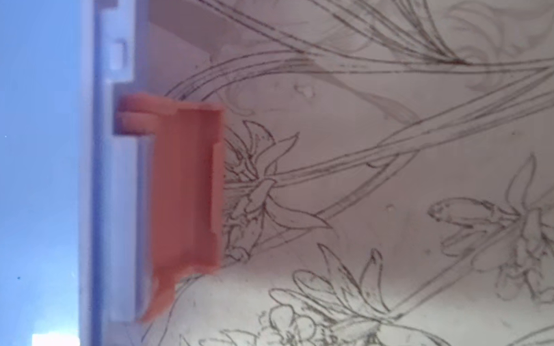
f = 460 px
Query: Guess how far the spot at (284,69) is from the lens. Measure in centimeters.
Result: ~15.1 cm.
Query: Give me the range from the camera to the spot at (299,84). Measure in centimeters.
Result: ~15.2 cm.
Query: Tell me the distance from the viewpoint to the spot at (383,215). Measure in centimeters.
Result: ~15.8 cm.
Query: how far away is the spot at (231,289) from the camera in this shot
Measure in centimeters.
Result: ~15.6 cm.
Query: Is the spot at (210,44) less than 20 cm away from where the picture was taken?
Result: Yes.
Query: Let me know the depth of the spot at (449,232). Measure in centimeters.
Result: ~16.0 cm.
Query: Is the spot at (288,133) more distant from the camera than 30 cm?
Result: No.
